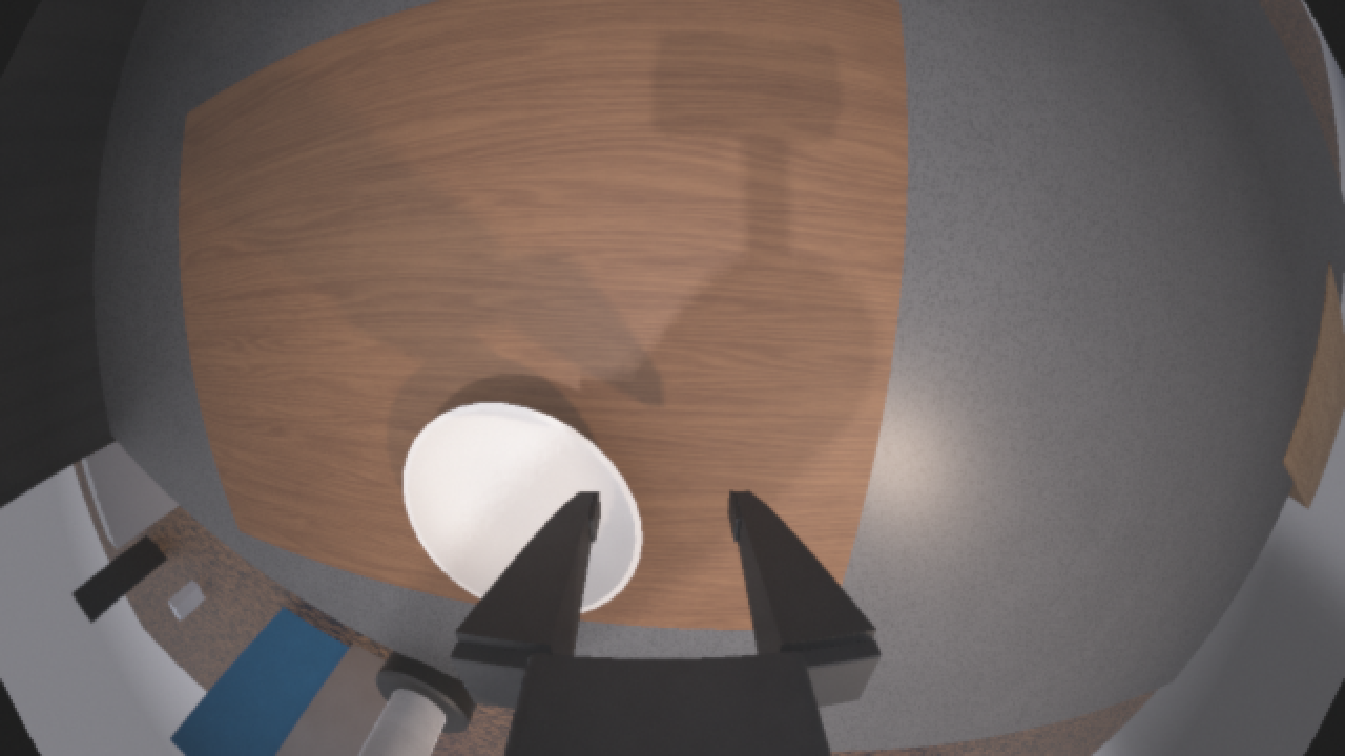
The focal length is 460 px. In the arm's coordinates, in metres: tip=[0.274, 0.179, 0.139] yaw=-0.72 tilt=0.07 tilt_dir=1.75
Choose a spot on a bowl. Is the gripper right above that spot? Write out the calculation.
Bowl: at (509, 492)
Spot straight below the gripper: (669, 447)
Error right in the picture ≈ -0.084 m
Error up in the picture ≈ -0.027 m
Picture right, in the arm's axes = (cos(yaw), sin(yaw)) = (cos(-0.72), sin(-0.72)) = (0.752, -0.659)
Picture up, in the arm's axes = (-sin(yaw), cos(yaw)) = (0.659, 0.752)
Move = error right * picture right + error up * picture up = -0.084 * (0.752, -0.659) + (-0.027) * (0.659, 0.752) = (-0.081, 0.035) m
Target = tip + move = (0.274, 0.179) + (-0.081, 0.035) = (0.193, 0.214) m
Length of the move = sqrt((-0.081)^2 + 0.035^2) = 0.088 m
Lined up (within 0.02 m)? 0.088 >= 0.02, so no
